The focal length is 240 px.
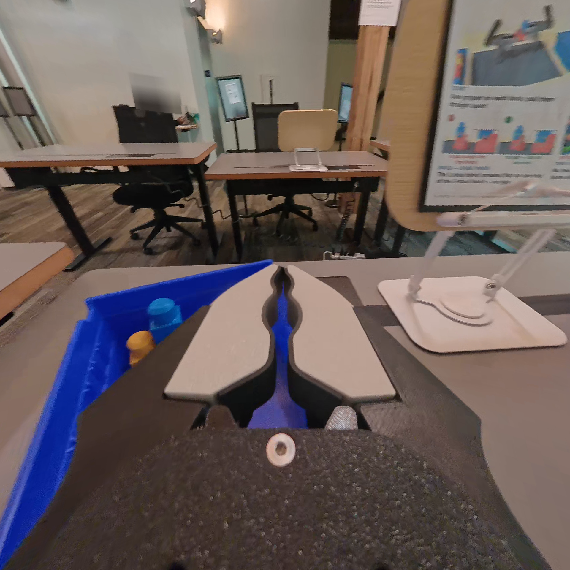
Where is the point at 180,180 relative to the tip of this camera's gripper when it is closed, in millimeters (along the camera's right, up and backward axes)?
(-658, 654, -1367)

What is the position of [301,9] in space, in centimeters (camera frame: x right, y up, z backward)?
(33.6, 563.1, -488.0)

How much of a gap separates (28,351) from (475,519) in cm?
47.8

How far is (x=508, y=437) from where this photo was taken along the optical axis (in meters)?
0.240

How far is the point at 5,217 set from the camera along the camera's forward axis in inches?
104.50

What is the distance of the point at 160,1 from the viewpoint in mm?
2947

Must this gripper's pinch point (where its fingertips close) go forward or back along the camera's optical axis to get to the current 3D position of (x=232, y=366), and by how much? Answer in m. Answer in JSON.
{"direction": "back", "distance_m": 0.073}

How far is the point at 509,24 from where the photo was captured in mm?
226

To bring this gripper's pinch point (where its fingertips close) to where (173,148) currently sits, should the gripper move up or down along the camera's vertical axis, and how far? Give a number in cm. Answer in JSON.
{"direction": "up", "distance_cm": 94.8}

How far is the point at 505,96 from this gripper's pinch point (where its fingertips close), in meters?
0.307

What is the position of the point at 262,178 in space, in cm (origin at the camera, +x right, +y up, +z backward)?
(-13.1, 62.8, -141.2)

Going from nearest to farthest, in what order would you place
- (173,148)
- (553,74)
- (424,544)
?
1. (424,544)
2. (553,74)
3. (173,148)

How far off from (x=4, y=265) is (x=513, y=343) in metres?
0.774

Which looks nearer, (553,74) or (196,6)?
(553,74)

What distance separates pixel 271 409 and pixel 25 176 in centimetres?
199.7

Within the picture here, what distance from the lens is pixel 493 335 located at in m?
0.343

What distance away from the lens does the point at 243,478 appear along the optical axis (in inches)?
1.77

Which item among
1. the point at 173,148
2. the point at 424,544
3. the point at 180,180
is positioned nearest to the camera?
the point at 424,544

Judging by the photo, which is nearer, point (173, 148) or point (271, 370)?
point (271, 370)

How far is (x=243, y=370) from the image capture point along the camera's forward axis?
69mm

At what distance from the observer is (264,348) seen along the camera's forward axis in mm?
77

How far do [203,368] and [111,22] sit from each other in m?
4.939

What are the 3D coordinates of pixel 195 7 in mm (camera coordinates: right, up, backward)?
(-1215, 3749, -3235)

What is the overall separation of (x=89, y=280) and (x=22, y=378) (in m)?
0.214

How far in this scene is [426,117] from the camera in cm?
24.6

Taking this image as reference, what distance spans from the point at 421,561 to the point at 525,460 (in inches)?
11.96

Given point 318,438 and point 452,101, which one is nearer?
point 318,438
